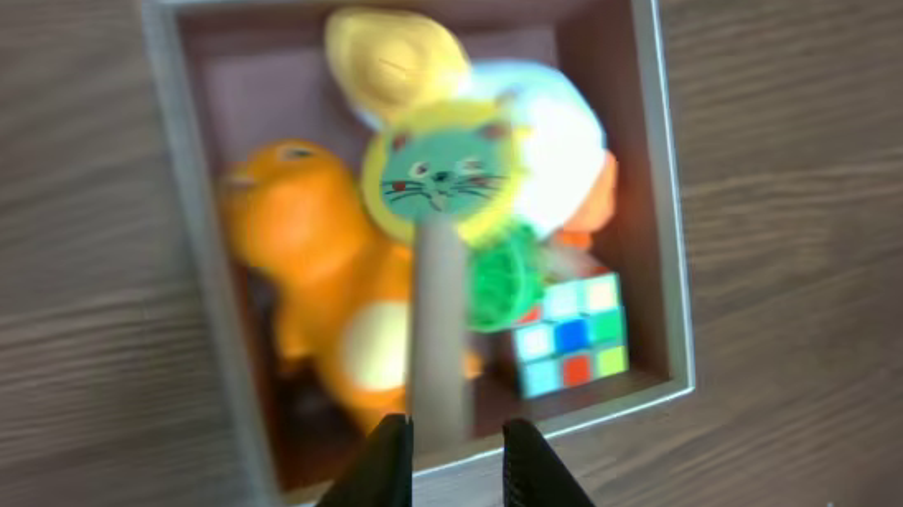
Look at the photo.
gripper pushed 2.1 inches where it points... still short of the orange toy located at (310,241)?

yes

Looking at the image, is the orange toy located at (310,241) situated on the gripper's left or right?

left

